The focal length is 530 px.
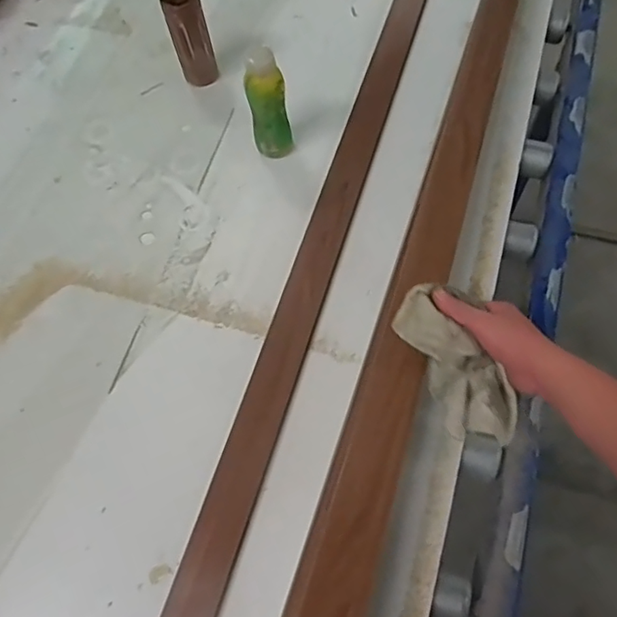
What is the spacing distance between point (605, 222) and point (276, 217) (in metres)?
1.256

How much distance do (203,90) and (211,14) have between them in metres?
0.229

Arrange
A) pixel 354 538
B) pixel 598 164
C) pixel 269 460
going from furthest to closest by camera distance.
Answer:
pixel 598 164 → pixel 269 460 → pixel 354 538

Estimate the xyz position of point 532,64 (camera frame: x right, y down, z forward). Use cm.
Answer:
(38.6, -42.0, 90.1)

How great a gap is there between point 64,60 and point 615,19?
168.1cm

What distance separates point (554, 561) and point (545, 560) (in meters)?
0.019

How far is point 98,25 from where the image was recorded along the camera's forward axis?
103.0 centimetres

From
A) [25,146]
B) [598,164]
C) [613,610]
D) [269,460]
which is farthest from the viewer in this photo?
[598,164]

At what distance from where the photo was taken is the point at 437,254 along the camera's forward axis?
609mm

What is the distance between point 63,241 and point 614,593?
1.358 metres

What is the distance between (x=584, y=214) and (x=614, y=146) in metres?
0.341

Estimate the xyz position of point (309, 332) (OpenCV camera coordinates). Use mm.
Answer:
(2, 32, 704)

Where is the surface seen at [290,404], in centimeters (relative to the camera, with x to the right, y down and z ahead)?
(-2.3, 12.1, 66.7)

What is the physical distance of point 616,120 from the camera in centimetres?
174.6

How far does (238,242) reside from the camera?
792 mm

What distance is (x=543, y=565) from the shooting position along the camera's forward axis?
1278mm

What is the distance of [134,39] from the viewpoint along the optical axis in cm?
100.0

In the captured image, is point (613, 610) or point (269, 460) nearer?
point (269, 460)

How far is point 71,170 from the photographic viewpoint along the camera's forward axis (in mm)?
876

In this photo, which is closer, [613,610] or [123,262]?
[123,262]

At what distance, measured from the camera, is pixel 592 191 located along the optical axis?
5.299 feet

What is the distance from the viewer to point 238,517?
61.5 cm
